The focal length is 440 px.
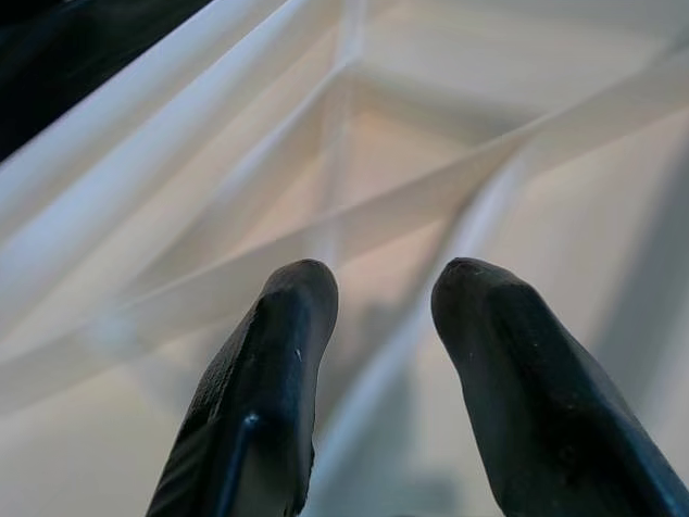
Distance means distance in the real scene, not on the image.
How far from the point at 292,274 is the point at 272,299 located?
0.045ft

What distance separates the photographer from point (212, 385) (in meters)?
0.064

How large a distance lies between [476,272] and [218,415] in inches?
2.10

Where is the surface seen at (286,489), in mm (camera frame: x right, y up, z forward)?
(-8, -34, 64)

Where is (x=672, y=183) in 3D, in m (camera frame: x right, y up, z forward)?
(0.118, 0.027, 0.154)

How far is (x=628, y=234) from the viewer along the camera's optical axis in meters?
0.148

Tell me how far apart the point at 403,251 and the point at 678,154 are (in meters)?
0.109

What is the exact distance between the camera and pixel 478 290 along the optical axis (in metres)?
0.079

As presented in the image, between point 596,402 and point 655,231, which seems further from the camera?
point 655,231

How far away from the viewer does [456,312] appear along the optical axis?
8.8 centimetres

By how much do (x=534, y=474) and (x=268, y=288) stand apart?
52 millimetres

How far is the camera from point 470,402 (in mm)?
80

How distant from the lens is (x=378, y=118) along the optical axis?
0.637 feet

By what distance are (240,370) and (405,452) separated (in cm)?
6.4

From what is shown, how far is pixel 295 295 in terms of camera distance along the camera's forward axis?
77 millimetres

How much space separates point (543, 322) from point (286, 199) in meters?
0.129

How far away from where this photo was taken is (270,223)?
17.2 centimetres

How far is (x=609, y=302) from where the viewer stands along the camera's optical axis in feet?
0.447

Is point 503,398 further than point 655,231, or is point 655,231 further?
point 655,231

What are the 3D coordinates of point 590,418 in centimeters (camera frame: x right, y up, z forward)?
(3.1, -2.0, 5.5)
